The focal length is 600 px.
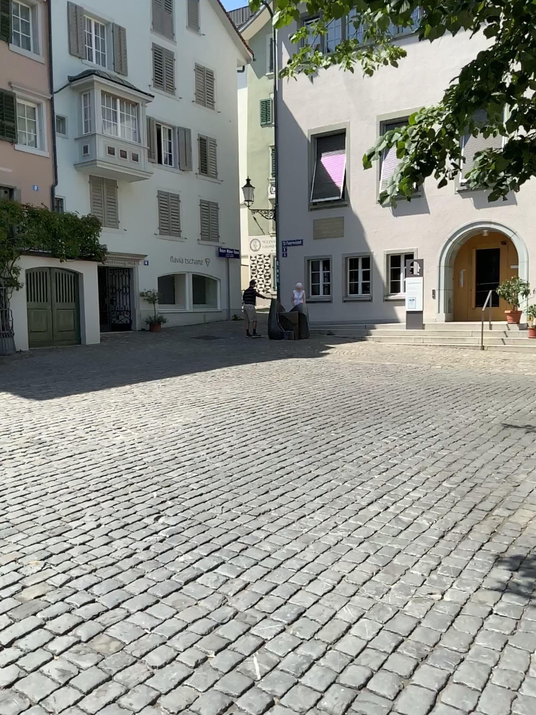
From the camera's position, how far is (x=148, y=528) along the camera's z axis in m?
3.95

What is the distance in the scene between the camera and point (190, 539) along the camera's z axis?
12.3ft

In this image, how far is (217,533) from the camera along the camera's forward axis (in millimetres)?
3828

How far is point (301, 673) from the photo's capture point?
2.39 metres

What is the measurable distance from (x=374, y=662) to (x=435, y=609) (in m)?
0.52

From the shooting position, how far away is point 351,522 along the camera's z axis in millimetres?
3936

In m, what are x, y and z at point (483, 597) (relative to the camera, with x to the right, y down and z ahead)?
(1.05, 1.19, 2.92)

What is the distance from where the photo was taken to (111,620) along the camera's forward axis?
282 cm

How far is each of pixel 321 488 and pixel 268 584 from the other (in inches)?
61.7

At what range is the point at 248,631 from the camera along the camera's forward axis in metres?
2.69

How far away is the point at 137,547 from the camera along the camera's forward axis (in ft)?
12.0

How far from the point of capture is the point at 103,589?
10.2ft

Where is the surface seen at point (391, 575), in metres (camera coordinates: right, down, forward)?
(0.65, 1.17, 3.17)

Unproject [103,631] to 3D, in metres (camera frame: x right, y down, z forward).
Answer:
(-0.76, 1.26, 2.72)
